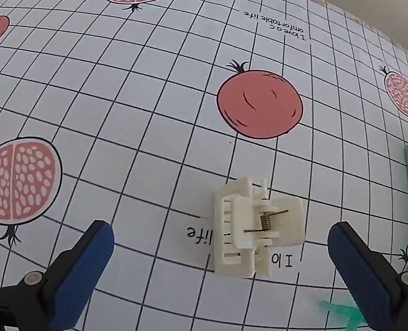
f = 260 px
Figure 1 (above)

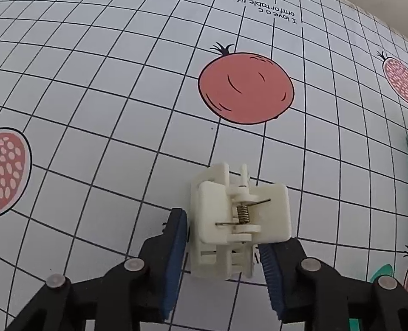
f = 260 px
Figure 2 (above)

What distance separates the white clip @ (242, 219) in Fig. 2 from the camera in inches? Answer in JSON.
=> {"value_in": 3.7}
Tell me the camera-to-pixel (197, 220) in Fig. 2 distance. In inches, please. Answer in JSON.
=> {"value_in": 3.6}
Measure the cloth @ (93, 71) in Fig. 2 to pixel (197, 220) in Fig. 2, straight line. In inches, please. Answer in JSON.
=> {"value_in": 4.9}
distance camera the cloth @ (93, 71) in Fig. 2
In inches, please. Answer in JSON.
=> {"value_in": 6.1}
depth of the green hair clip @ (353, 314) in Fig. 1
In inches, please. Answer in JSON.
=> {"value_in": 5.4}
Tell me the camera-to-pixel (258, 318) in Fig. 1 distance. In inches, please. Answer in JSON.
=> {"value_in": 5.1}
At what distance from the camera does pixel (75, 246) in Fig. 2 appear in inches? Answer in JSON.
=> {"value_in": 4.6}
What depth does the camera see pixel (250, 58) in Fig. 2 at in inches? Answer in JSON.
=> {"value_in": 7.1}
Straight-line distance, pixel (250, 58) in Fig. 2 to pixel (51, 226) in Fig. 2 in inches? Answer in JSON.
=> {"value_in": 6.7}
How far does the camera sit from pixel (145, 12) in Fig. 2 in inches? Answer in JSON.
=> {"value_in": 7.1}
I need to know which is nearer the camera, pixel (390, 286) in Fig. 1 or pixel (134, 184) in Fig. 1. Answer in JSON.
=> {"value": "pixel (390, 286) in Fig. 1"}
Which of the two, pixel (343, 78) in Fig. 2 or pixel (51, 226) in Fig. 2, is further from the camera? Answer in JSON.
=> {"value": "pixel (343, 78) in Fig. 2"}
